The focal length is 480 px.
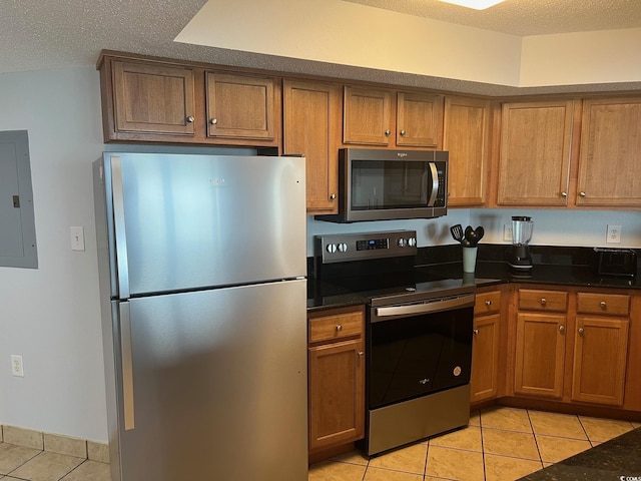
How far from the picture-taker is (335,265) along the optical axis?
291 cm

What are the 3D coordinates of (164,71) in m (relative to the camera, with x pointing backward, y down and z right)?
(-2.14, -0.76, -0.70)

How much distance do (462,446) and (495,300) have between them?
2.87 ft

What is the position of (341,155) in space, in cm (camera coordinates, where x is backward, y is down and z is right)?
(-258, -46, 11)

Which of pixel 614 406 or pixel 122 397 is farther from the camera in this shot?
pixel 614 406

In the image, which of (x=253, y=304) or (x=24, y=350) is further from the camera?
(x=24, y=350)

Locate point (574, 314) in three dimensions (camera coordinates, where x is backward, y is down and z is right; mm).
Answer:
(-2879, 445, 1535)

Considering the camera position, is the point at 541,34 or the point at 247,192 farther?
the point at 541,34

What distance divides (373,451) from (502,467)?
0.68 meters

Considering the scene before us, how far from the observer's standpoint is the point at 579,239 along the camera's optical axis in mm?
3355

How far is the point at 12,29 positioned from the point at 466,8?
198 centimetres

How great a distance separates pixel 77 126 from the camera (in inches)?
94.7

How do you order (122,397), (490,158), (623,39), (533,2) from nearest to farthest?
(122,397), (533,2), (623,39), (490,158)

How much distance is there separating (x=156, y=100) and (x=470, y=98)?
1891 mm

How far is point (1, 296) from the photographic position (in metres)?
2.63

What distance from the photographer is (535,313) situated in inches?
116

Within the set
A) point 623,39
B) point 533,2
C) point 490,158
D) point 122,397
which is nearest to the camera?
point 122,397

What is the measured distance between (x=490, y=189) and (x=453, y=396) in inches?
52.7

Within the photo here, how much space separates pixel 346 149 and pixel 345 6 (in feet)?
2.26

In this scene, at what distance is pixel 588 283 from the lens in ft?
9.31

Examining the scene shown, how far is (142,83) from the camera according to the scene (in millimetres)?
2096

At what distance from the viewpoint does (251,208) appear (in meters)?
2.02

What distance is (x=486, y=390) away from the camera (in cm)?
298
